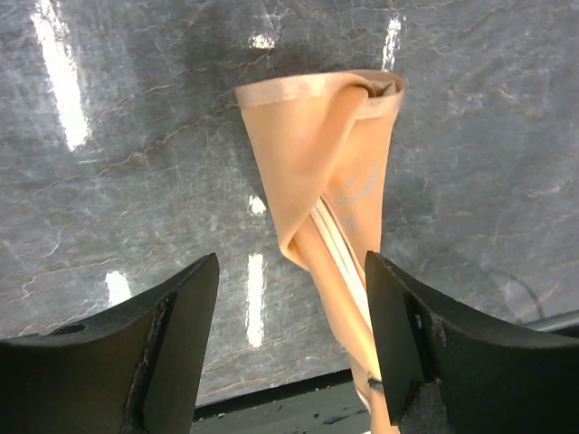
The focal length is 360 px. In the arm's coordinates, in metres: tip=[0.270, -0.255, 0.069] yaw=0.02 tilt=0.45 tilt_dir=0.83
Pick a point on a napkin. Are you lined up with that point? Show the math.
Napkin: at (316, 155)
Spot straight below the gripper: (277, 237)
Offset right in the image ≈ 0.019 m
Offset up in the image ≈ 0.038 m
Image right, in the arm's axes = (cos(yaw), sin(yaw)) = (cos(0.02), sin(0.02)) = (1.000, 0.020)
Image up, in the arm's axes = (-sin(yaw), cos(yaw)) = (-0.020, 1.000)
Move = offset right × image right + offset up × image up = 0.019 × (1.000, 0.020) + 0.038 × (-0.020, 1.000) = (0.018, 0.038) m
Goal = tip + move = (0.270, -0.255) + (0.018, 0.038) = (0.288, -0.217) m
Distance to move = √(0.018² + 0.038²) = 0.042 m
Lined up (within 0.02 m)? 0.042 ≥ 0.02, so no
